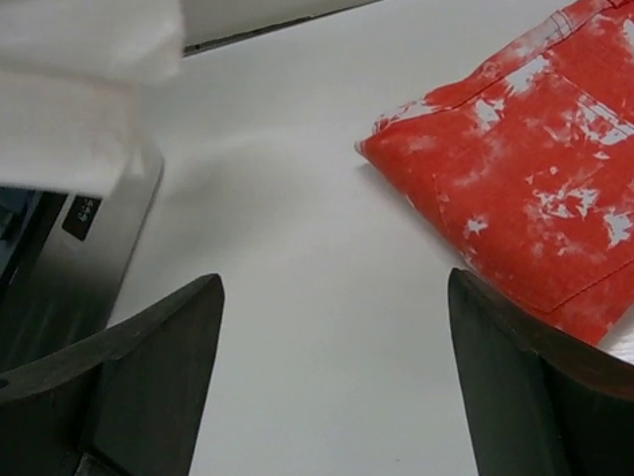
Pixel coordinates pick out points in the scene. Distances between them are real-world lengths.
As the crow flies, the spot at pixel <496, 370> to the spot at pixel <208, 303> is 72 mm.
For the spot at pixel <591, 219> versus the spot at pixel <496, 370>, the deeper object is the spot at pixel <591, 219>.
The spot at pixel <30, 324> is at a depth of 423 mm.
